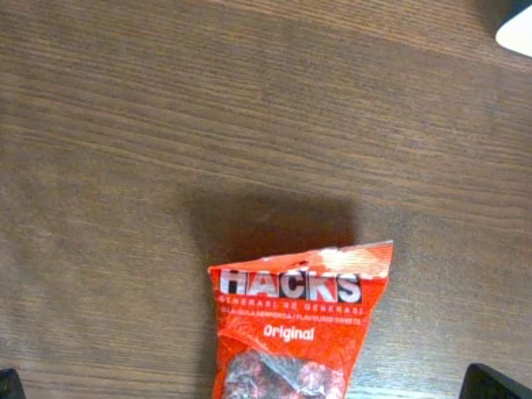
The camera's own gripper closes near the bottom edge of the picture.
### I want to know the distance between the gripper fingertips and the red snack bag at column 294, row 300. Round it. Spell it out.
eighteen centimetres

